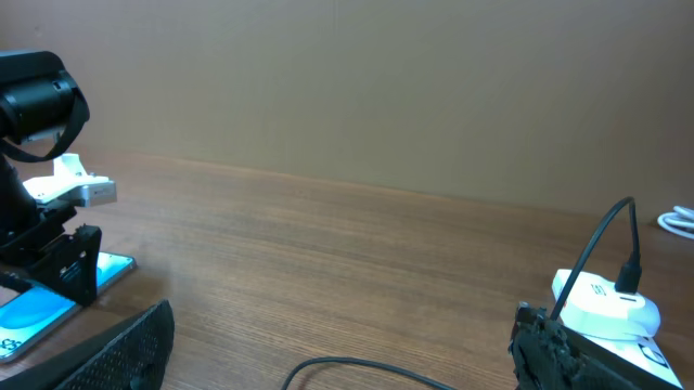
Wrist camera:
Query: Along the approach direction, how far must the gripper still advance to reach the phone at pixel 45,309?
A. 37.9 cm B. 8.9 cm C. 18.4 cm D. 78.2 cm
Result: C
Query: What's the z-distance of the socket at pixel 607,303 from the camera?
A. 29.2 cm B. 15.5 cm
Result: A
Query: How far is the phone at pixel 45,309 displaced sideways from the gripper fingers?
A. 28.7 cm to the left B. 28.7 cm to the right
Result: A
Query: Could you work out how far sideways the hand has to go to line up with the socket at pixel 607,303?
A. 22.0 cm to the right B. 22.0 cm to the left
Result: A
